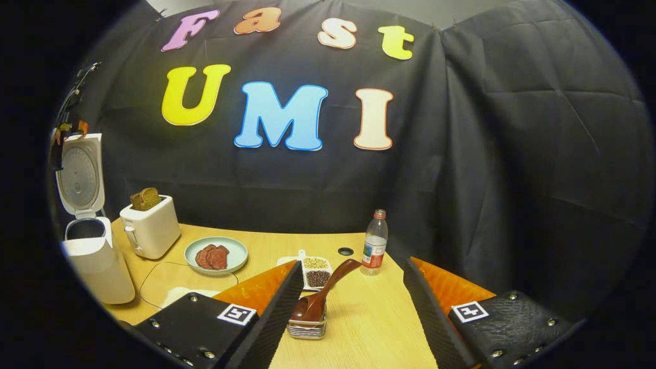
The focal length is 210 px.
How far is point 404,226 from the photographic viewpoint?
0.84m

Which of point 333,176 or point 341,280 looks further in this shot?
point 333,176

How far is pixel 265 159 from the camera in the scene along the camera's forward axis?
77.0 centimetres

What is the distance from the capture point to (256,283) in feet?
0.35

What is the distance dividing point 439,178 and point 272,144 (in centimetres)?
70.2

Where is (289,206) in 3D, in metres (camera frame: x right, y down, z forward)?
(-0.157, 0.100, 0.820)

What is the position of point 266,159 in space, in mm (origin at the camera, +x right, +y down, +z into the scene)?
(-241, -110, 771)

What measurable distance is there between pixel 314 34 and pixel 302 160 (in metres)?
0.68

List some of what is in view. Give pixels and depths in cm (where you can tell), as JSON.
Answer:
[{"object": "white rice cooker", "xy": [95, 265]}, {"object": "white toaster", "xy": [149, 231]}, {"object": "small clear chopstick holder", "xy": [307, 327]}, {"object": "wooden table", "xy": [363, 339]}, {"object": "brown wooden spoon", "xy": [318, 298], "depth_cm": 32.0}, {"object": "water bottle", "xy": [376, 242]}]

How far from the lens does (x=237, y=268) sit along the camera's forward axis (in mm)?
483

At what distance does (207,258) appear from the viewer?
1.600 feet

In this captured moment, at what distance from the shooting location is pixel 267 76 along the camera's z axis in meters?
0.71

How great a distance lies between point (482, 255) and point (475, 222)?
0.472ft

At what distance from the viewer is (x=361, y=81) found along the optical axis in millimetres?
782

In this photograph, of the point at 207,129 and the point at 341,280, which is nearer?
the point at 341,280

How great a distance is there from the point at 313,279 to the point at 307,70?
857 millimetres

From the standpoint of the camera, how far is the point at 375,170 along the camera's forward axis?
0.86m
